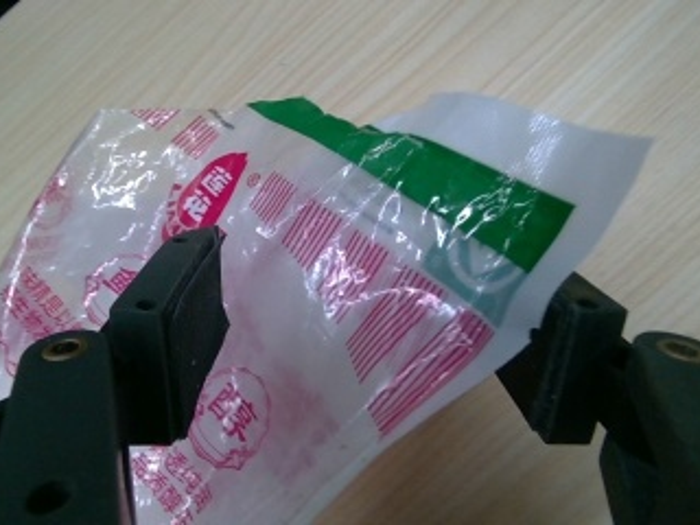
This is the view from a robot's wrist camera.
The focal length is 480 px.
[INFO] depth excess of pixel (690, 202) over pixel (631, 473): 6.7 cm.
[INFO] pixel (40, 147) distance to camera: 25.3 cm.
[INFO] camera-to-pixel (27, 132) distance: 26.5 cm.
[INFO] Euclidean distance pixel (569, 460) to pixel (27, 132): 31.1 cm.
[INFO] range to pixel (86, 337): 6.8 cm.
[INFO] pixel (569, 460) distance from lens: 11.8 cm.
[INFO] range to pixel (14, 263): 11.7 cm.
